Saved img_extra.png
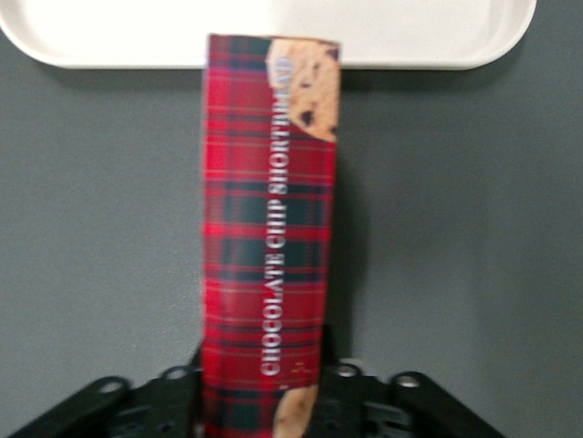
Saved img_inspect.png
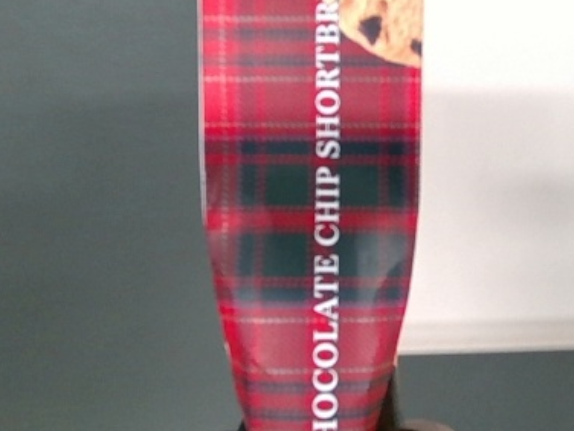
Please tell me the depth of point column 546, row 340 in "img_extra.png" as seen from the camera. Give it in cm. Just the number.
18.9
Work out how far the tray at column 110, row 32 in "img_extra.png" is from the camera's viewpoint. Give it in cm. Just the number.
18.2
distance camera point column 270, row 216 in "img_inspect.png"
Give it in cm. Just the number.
10.6
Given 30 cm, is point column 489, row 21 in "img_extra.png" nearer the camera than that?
yes
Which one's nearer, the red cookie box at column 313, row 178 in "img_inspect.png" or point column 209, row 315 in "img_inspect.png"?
red cookie box at column 313, row 178 in "img_inspect.png"
